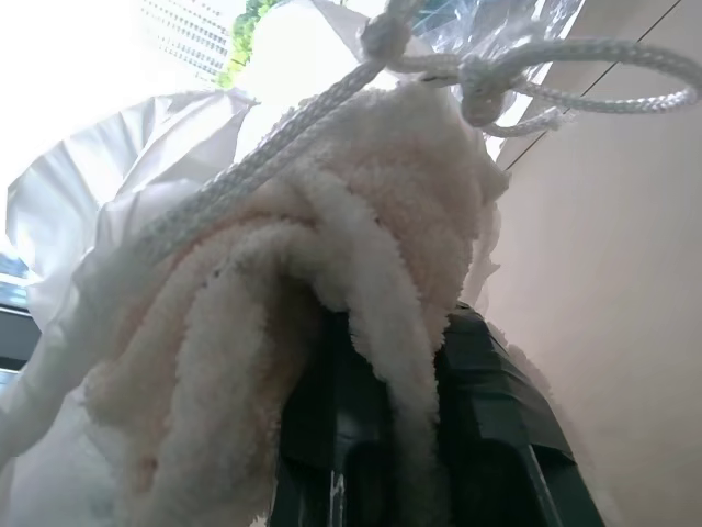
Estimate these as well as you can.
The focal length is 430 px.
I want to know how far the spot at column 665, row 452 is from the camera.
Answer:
~12.0cm.
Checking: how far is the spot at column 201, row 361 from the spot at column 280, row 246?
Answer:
~1.9cm.
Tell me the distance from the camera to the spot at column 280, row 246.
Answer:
~6.3cm.
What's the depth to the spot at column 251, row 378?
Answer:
~6.2cm.
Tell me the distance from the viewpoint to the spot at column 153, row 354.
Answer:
~6.9cm.
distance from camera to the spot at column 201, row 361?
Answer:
~6.0cm.
